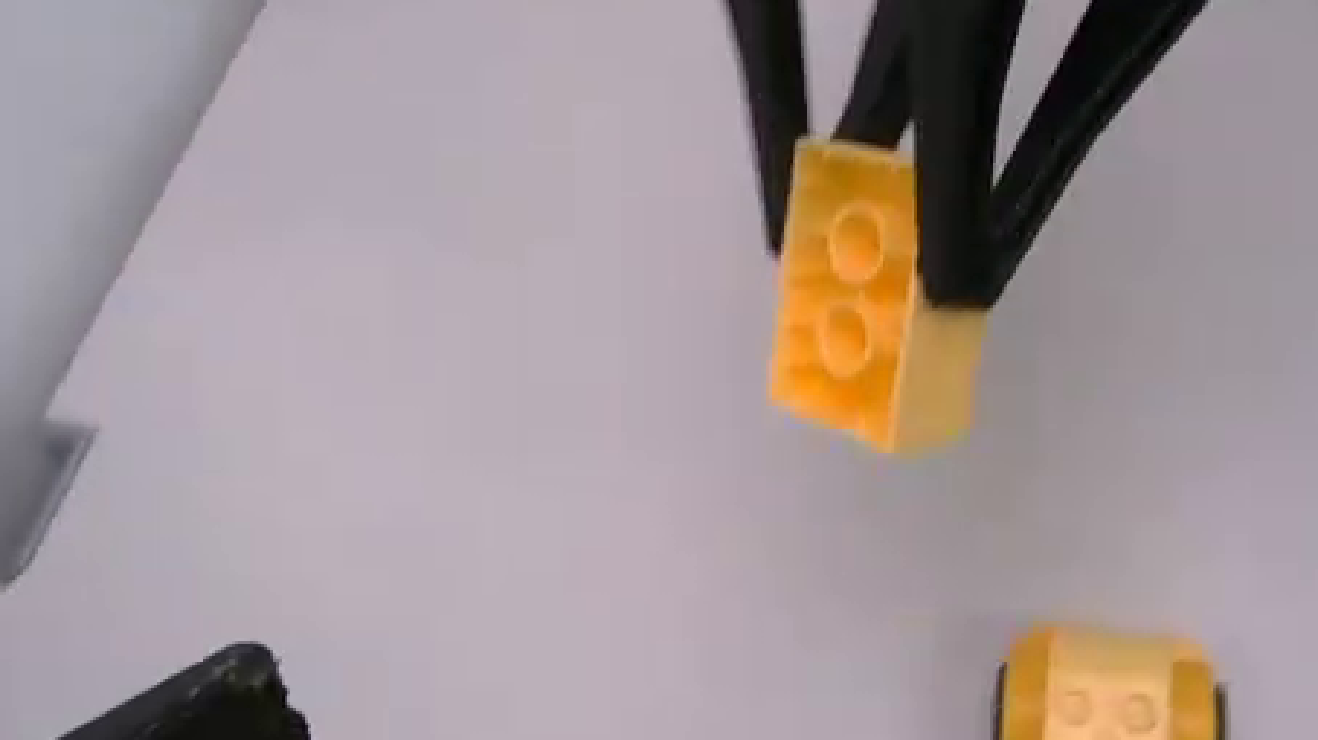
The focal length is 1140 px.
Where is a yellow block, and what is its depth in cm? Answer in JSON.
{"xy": [875, 364], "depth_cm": 18.8}
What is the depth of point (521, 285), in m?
0.45
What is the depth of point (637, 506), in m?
0.39
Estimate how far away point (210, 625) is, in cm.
40.4
